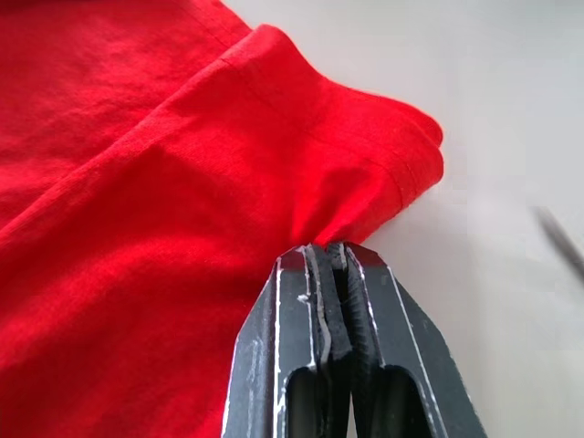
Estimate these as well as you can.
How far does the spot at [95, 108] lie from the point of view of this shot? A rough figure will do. 11cm from the camera.
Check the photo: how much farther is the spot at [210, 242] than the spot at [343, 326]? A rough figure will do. by 3cm
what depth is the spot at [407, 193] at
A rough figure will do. The depth is 11cm.
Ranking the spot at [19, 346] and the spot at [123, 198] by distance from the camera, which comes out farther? The spot at [123, 198] is deeper.
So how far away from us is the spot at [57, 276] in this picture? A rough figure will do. Roughly 8cm.
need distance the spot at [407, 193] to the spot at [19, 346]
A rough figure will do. Just about 10cm.
